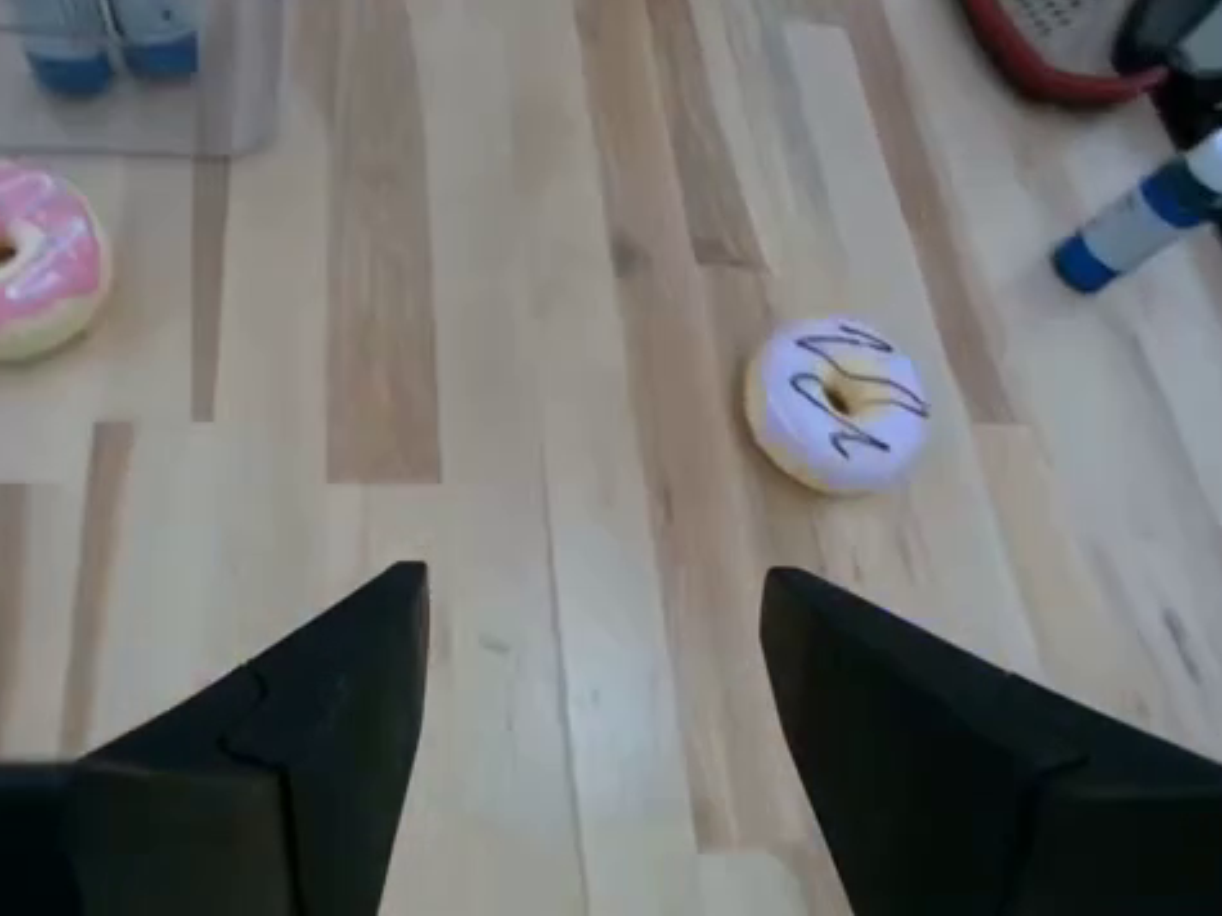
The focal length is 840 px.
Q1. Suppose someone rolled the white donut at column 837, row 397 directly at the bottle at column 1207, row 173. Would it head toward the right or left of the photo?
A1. right

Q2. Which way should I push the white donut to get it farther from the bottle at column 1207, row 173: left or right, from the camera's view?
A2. left

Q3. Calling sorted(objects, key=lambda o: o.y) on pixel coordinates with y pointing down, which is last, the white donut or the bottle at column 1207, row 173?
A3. the white donut

